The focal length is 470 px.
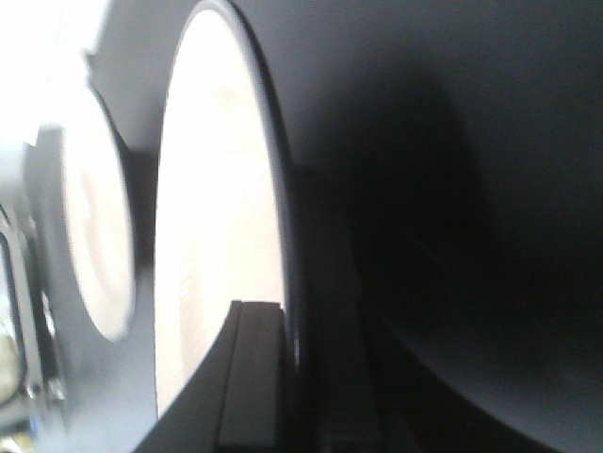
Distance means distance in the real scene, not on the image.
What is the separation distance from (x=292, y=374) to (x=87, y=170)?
1.403 ft

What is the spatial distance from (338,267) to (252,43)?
6.3 cm

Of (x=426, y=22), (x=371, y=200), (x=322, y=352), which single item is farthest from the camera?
(x=371, y=200)

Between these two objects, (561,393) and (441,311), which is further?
(441,311)

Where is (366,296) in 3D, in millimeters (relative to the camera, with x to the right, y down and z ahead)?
(24, 30, 170)

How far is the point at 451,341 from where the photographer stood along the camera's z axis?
171mm

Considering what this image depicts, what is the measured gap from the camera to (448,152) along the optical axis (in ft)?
0.544

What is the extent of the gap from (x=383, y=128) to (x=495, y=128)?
1.87 inches

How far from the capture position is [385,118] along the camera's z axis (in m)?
0.189

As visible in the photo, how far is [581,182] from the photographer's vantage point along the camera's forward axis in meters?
0.134

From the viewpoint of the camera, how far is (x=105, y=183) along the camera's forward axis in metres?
0.423

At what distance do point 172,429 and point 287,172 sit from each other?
0.056 m

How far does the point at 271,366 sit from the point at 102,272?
0.403m

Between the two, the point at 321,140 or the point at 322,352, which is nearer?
the point at 322,352

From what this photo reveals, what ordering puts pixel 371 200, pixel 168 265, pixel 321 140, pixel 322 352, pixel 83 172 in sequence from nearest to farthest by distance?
pixel 322 352 < pixel 371 200 < pixel 321 140 < pixel 168 265 < pixel 83 172

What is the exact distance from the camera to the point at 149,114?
410 mm

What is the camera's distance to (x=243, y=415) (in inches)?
2.63

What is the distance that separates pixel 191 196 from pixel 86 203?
276 mm

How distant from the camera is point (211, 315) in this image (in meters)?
0.232

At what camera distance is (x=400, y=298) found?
188 millimetres

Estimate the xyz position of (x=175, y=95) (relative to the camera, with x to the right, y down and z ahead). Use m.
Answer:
(-0.056, -0.053, 0.211)

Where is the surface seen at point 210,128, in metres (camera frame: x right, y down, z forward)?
(-0.039, -0.036, 0.202)

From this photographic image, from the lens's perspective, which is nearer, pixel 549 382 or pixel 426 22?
pixel 549 382
